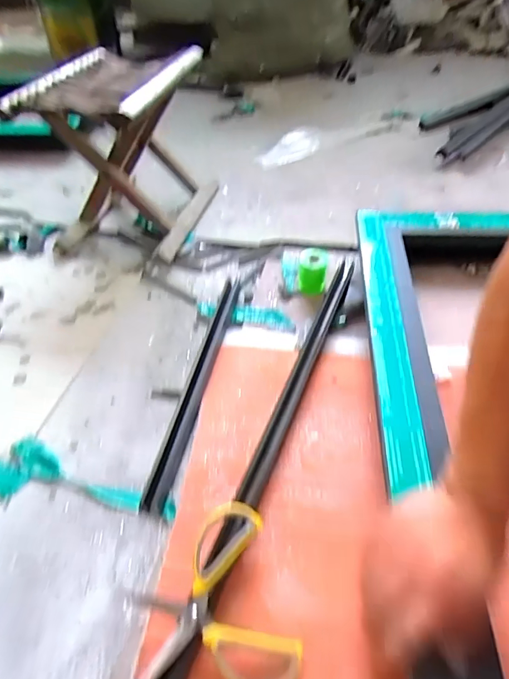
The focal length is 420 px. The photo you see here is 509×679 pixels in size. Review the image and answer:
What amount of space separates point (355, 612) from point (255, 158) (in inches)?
39.42

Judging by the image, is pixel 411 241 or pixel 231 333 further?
pixel 411 241

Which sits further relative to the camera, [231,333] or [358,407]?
[231,333]

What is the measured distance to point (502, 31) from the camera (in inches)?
62.21

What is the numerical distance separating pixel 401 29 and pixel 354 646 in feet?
6.38

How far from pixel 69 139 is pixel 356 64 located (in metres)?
1.21

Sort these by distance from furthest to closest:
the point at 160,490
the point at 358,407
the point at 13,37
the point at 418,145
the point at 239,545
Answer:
the point at 13,37, the point at 418,145, the point at 358,407, the point at 160,490, the point at 239,545

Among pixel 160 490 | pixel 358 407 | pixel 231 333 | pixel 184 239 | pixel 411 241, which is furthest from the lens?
pixel 184 239

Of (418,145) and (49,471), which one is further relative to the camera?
(418,145)

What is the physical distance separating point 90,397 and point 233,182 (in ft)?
2.05

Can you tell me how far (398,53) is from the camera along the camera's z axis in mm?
1606

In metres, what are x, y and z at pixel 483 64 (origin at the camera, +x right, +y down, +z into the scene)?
(0.778, -0.935, 1.435)

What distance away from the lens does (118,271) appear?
0.78 m

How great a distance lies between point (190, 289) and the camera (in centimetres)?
73.6

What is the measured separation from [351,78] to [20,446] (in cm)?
150.8

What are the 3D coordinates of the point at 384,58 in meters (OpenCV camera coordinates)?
(0.485, -1.053, 1.573)

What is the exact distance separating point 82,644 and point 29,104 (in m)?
0.73

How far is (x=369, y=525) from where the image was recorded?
44.6cm

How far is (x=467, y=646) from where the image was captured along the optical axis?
0.31 metres

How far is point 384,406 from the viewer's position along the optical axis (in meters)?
0.48

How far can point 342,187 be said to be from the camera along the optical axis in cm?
94.5

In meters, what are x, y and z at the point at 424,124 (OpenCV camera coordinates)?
(0.464, -0.586, 1.148)

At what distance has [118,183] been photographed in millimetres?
755
